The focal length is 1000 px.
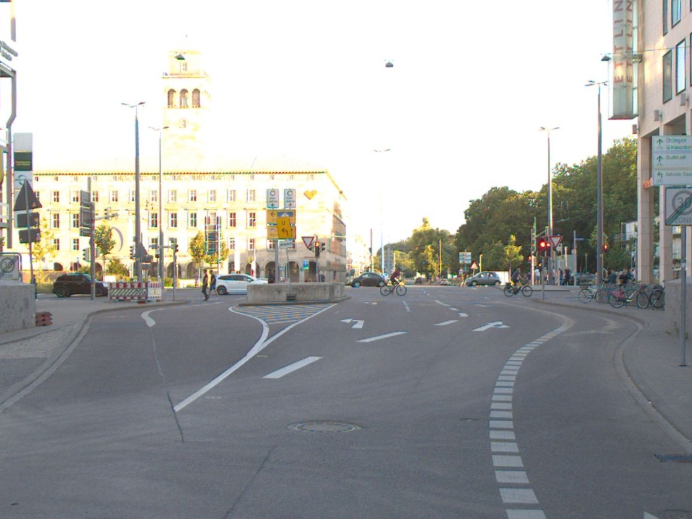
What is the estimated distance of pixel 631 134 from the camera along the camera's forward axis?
5962cm

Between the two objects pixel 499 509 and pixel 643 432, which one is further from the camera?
pixel 643 432

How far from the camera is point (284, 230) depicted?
1742 inches

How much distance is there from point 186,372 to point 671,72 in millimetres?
43098

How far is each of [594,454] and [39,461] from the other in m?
4.95

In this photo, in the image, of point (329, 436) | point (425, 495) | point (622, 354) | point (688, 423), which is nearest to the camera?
point (425, 495)

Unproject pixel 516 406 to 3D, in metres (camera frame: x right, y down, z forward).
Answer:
(2.06, 1.69, 11.99)

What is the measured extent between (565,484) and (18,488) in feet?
13.8

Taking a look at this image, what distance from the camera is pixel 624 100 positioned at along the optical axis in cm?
5826

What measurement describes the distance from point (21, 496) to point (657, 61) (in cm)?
5327

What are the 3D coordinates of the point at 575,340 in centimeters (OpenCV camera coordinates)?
(496, 166, 2139)

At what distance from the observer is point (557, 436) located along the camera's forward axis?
9924 mm

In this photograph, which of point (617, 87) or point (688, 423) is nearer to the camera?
point (688, 423)

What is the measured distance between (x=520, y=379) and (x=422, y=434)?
4926 mm

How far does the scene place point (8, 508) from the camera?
7.07 metres

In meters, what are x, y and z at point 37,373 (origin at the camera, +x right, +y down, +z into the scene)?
(-4.90, 1.73, 16.08)

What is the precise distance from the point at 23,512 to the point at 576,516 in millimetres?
3761

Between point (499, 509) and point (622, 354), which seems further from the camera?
point (622, 354)

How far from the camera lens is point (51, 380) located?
50.3 ft

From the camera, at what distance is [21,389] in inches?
569

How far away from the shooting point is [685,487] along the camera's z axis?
7530mm

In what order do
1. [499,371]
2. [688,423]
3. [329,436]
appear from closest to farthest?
[329,436], [688,423], [499,371]

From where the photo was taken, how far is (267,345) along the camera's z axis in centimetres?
1942
